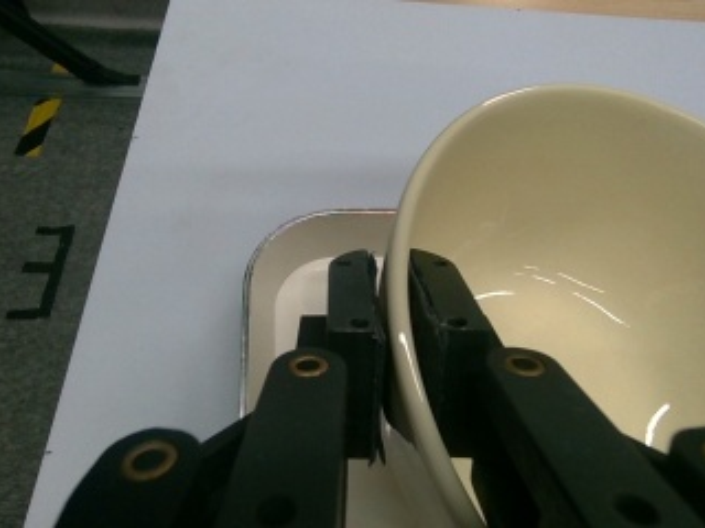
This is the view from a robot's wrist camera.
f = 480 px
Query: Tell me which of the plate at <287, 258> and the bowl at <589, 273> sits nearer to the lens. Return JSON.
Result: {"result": "bowl"}
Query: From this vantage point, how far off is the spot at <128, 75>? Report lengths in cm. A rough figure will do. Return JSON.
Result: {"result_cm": 112}
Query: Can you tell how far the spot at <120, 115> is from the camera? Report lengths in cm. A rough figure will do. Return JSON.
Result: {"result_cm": 107}
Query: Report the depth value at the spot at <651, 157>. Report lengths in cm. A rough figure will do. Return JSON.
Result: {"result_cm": 11}
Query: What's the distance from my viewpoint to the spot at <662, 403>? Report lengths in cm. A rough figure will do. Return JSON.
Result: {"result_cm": 12}
